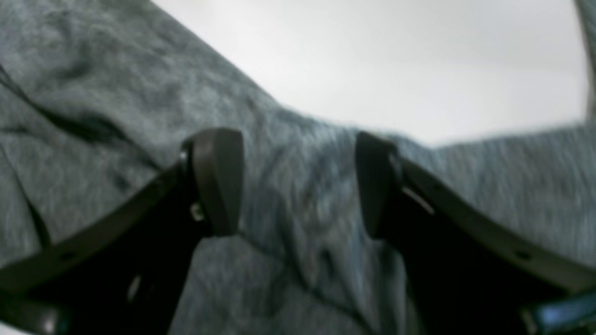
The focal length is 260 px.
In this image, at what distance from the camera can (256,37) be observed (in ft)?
0.54

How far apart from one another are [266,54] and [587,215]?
202 mm

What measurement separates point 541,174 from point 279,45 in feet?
0.56

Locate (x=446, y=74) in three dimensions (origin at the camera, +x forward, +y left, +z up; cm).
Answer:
(15.6, -9.1, 5.8)

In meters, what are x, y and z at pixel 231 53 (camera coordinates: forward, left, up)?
(0.164, 0.043, 0.074)

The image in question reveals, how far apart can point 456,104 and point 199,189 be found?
0.15m

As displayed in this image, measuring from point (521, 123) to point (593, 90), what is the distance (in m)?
0.05

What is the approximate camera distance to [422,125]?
0.501 feet

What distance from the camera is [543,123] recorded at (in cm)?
15.0

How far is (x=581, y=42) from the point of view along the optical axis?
0.16 meters

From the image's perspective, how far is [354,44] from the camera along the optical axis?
0.16m

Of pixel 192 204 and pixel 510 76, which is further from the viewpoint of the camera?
pixel 510 76

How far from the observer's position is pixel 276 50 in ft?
0.53

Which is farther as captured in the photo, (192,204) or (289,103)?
(289,103)

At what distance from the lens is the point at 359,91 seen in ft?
0.52

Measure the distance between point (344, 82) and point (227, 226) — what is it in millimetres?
114

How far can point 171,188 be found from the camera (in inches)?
2.96

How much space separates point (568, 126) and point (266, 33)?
0.628 ft

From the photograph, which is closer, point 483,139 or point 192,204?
point 192,204

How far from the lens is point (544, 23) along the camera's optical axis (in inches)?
6.21

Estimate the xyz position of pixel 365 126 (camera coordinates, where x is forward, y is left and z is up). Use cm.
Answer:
(15.4, -4.0, 2.5)
